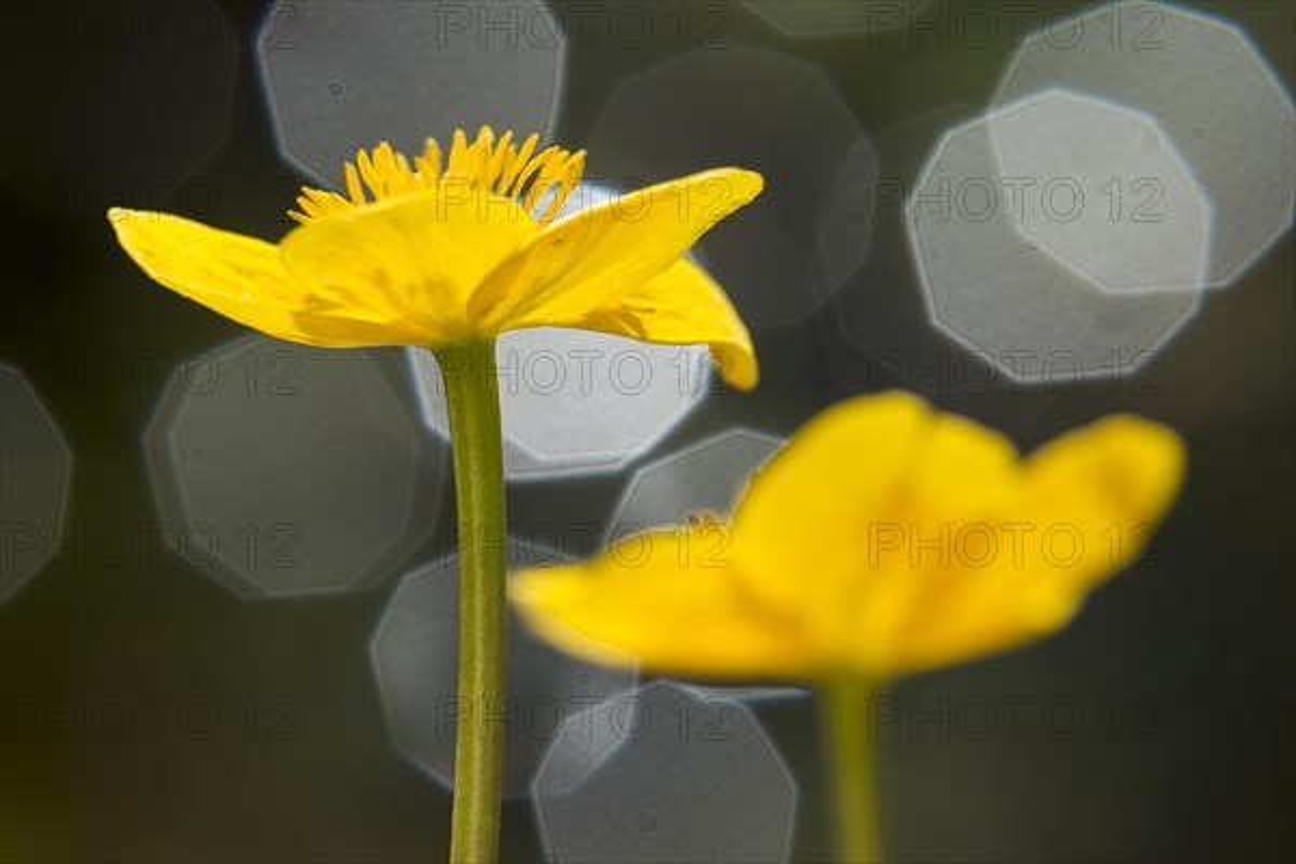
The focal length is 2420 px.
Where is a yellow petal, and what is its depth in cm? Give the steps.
Location: (1044, 547)
Edges: (893, 672), (1173, 435)
Apparent span = √((1173 − 893)² + (672 − 435)²) = 367 px
True span ≈ 2.2 cm
Depth = focal length × true span ÷ apparent span = 2420 × 2.2 ÷ 367 = 14.5 cm
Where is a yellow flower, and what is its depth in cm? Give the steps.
Location: (873, 549)
Edges: (536, 627), (1178, 478)
Apparent span = √((1178 − 536)² + (627 − 478)²) = 659 px
True span ≈ 3.9 cm
Depth = focal length × true span ÷ apparent span = 2420 × 3.9 ÷ 659 = 14.3 cm
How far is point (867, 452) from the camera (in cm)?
14.2
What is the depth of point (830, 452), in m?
0.142
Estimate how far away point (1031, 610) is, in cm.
13.9
